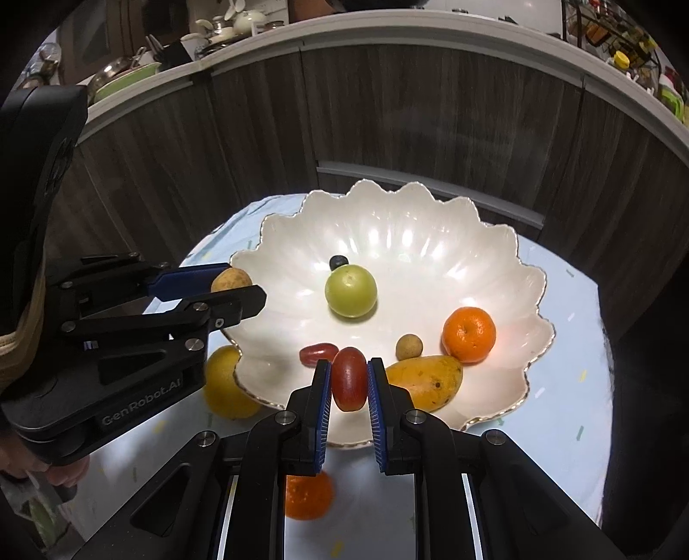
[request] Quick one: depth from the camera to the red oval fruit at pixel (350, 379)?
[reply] approx. 0.112 metres
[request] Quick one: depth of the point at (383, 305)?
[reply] approx. 0.261 metres
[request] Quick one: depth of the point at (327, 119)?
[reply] approx. 0.528 metres
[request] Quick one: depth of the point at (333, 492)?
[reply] approx. 0.161 metres
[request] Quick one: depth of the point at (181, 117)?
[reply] approx. 0.534 metres
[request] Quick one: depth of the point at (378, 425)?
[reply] approx. 0.081 metres
